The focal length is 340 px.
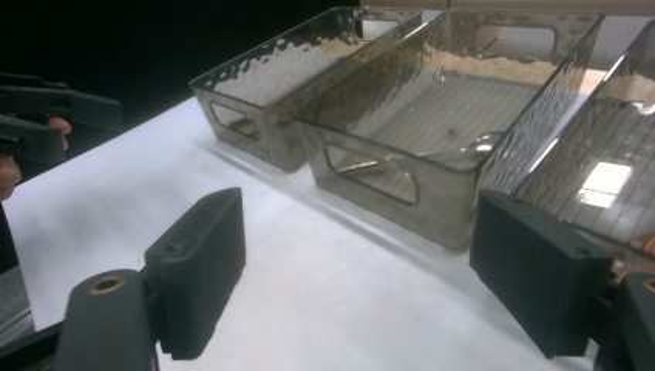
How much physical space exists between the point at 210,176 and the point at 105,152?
19.9cm

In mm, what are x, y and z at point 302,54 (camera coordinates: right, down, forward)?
(-36, -189, 486)

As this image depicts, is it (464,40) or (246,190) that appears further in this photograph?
(464,40)

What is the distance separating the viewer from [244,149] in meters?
0.38

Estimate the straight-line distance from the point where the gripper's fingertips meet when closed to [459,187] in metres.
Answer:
0.11

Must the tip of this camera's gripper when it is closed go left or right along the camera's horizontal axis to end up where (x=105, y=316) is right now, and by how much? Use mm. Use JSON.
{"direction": "left", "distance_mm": 44}

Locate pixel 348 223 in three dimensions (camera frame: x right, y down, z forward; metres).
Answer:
(0.018, 0.031, 0.278)

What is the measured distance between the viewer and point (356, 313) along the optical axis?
0.720 feet

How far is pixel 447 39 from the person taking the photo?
40.8cm

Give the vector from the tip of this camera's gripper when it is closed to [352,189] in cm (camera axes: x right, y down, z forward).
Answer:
(1.3, -0.3, 16.5)

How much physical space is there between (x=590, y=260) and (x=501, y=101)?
0.34 meters

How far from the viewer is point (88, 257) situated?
310 mm

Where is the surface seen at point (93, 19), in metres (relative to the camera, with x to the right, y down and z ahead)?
(-0.329, -0.234, 0.470)

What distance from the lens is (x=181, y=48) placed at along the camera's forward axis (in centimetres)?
55.8

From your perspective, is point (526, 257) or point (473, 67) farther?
point (473, 67)

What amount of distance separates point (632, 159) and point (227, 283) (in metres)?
0.33

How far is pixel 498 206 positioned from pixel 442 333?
0.466 feet

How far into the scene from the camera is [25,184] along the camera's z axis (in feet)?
1.42

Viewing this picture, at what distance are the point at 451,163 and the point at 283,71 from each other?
0.916ft

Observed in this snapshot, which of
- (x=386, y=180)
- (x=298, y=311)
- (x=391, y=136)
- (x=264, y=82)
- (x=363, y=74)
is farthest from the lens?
(x=264, y=82)

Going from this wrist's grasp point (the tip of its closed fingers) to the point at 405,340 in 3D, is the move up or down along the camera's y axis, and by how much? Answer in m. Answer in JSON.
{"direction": "down", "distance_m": 0.087}

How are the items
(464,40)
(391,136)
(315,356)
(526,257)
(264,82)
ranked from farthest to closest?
(264,82), (464,40), (391,136), (315,356), (526,257)

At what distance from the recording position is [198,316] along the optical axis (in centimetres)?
6.8

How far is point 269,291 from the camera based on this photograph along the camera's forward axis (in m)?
0.24

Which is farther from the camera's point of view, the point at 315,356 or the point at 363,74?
the point at 363,74

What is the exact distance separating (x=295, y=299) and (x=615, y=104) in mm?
307

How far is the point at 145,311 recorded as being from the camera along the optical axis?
5.5 cm
